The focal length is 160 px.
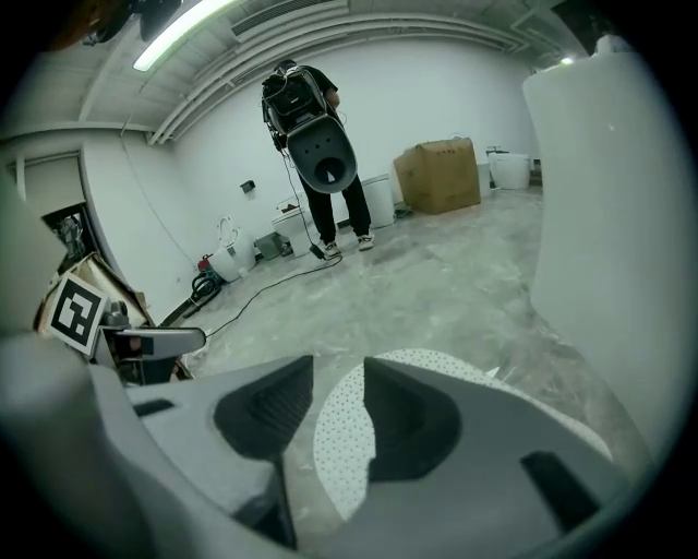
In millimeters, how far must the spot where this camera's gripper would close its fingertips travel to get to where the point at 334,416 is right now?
311

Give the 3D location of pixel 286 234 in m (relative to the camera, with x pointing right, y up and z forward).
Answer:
(-0.538, 0.426, 1.518)

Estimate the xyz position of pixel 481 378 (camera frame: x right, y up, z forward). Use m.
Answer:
(0.287, -0.206, 0.245)

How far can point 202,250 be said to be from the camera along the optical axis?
2249 mm

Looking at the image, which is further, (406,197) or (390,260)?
(406,197)

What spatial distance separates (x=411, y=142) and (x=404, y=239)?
1614 millimetres

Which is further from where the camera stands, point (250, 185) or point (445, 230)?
point (250, 185)

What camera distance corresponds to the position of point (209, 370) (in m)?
0.54

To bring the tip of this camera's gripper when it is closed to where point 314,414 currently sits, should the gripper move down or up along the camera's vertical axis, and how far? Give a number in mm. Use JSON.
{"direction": "down", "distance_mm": 261}

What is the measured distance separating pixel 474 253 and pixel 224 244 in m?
2.58

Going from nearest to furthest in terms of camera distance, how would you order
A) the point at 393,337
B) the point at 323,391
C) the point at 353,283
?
the point at 323,391 < the point at 393,337 < the point at 353,283

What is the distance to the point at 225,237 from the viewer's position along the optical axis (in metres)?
1.93

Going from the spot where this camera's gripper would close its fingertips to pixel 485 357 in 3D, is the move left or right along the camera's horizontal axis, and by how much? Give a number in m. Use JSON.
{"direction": "right", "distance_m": 0.331}

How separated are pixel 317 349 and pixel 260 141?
255.9 cm

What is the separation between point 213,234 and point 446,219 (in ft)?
10.01

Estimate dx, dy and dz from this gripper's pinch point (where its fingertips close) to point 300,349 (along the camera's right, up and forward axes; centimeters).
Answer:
(-13.2, -18.8, 40.9)

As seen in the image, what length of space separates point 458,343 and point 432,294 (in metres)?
0.21

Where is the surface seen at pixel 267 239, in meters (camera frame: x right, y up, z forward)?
(-0.967, 0.502, 2.009)

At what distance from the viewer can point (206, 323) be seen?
3.267 feet

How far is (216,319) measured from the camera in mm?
1005

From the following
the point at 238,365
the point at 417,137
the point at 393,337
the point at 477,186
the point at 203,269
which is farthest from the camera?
the point at 203,269

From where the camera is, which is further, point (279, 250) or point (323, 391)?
point (279, 250)

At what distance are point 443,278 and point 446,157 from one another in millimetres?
1257

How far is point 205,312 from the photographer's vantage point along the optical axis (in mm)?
1227

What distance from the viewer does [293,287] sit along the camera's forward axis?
0.99 m

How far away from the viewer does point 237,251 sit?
1.82 meters

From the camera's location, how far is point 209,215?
2.04 metres
